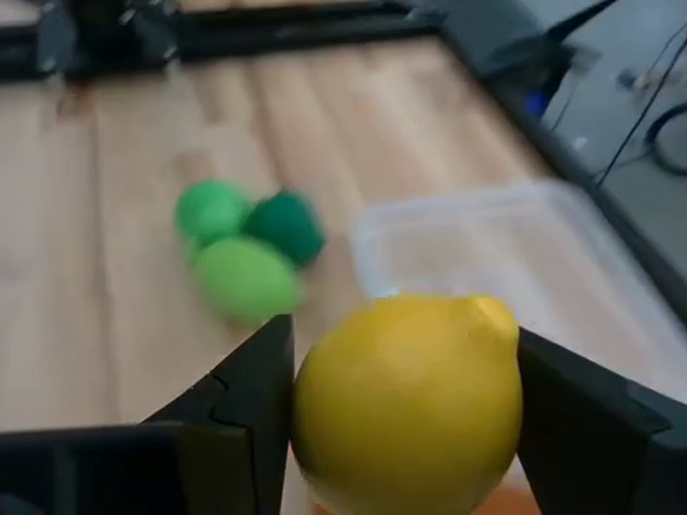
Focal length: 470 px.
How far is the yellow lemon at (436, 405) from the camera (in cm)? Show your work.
True size: about 4.2 cm
Edge pixels: (295, 405), (520, 405)
Apparent size = 520 - 295 = 225 px
Distance = focal length * true size / apparent size = 470 * 4.2 / 225 = 8.8 cm
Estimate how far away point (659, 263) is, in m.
0.363
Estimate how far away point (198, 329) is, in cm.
31.1
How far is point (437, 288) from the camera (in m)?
0.349
